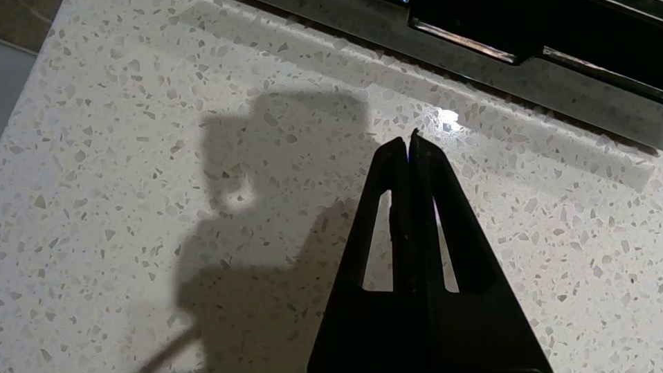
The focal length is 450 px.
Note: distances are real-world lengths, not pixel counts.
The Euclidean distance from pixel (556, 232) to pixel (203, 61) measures 0.17 meters.
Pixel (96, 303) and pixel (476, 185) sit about 0.17 meters from each other.
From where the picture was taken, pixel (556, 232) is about 0.19 meters away.
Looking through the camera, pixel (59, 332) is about 0.19 meters away.
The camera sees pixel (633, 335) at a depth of 0.18 meters.
